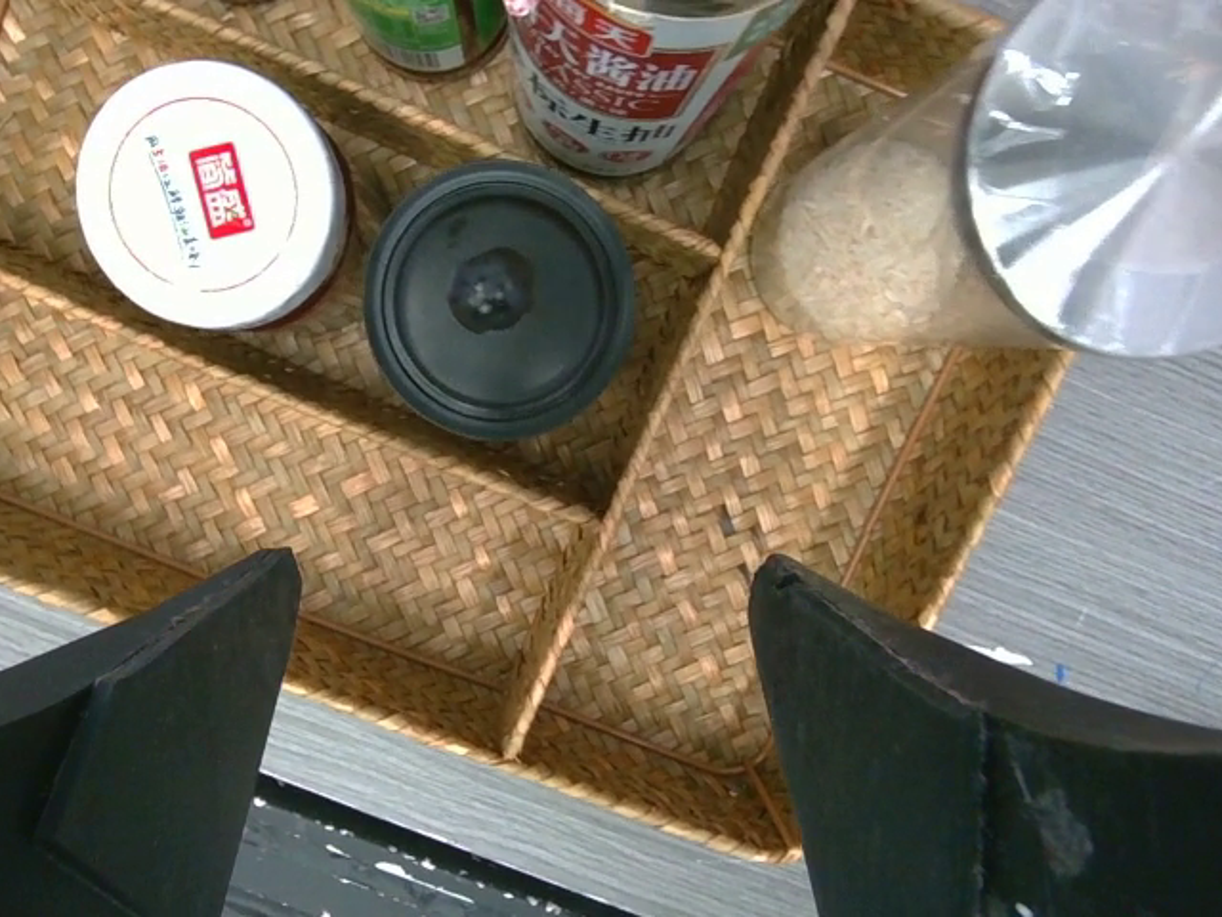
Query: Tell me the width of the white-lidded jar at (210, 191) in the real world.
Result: 2.5 inches
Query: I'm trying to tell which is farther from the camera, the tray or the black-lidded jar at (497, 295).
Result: the tray
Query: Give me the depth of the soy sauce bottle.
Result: 6.1 inches
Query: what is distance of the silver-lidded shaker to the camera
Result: 5.3 inches
